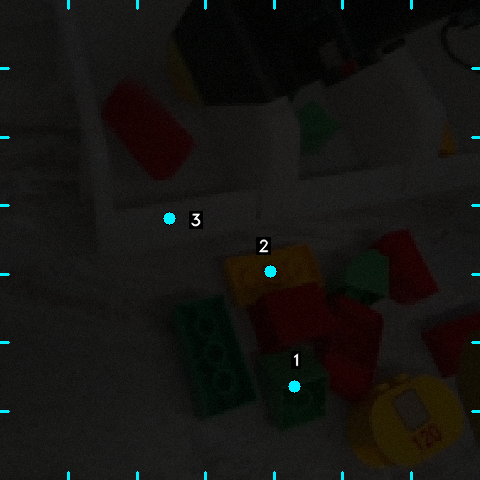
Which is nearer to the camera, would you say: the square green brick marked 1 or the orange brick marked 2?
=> The square green brick.
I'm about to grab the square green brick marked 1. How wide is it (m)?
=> 0.04 m.
